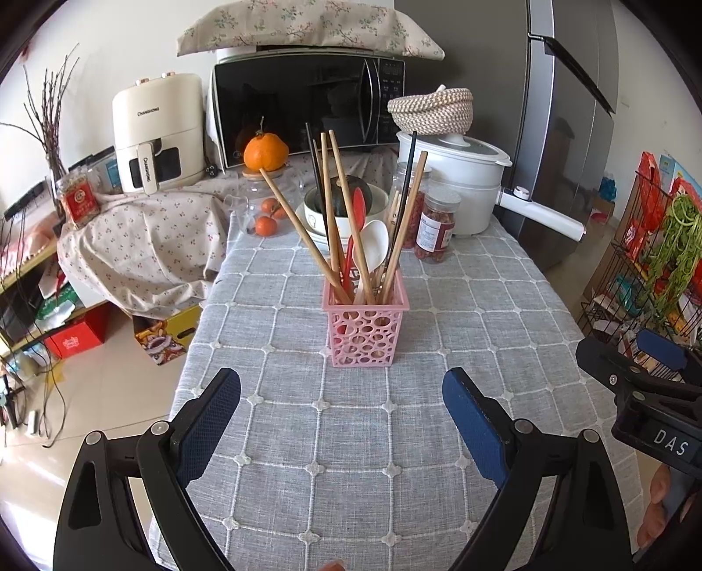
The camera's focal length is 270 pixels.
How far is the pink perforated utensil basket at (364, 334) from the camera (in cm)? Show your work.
Physical span ≈ 7.1 cm
Edge pixels: (328, 327), (402, 316)
Span in the image = √((402 - 328)² + (327 - 316)²) = 75 px
Distance from the camera = focal length · physical span / span in the image = 270 · 7.1 / 75 = 25.6 cm
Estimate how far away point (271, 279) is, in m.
0.41
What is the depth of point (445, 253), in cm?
46.9
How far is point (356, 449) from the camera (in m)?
0.23
